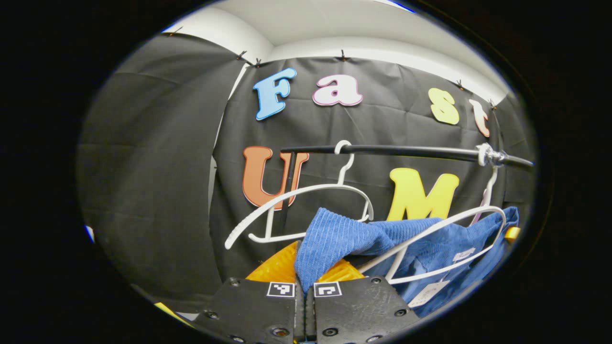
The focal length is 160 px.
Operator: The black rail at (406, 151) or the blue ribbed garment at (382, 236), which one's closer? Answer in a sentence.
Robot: Of the blue ribbed garment at (382, 236) and the black rail at (406, 151), the one in front from the camera's view is the blue ribbed garment.
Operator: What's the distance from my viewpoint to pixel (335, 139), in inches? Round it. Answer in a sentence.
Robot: The camera sees pixel (335, 139) at a depth of 23 in.
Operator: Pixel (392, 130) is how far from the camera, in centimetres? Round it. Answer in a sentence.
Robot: Pixel (392, 130) has a depth from the camera of 52 cm.
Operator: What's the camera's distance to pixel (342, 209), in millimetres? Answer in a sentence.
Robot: The depth of pixel (342, 209) is 541 mm.
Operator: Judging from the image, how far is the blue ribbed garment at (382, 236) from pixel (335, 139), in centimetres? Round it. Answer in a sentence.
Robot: The straight-line distance between the blue ribbed garment at (382, 236) and pixel (335, 139) is 51 cm.
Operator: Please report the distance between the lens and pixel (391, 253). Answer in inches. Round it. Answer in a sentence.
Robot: From the viewpoint of this photo, pixel (391, 253) is 4 in away.
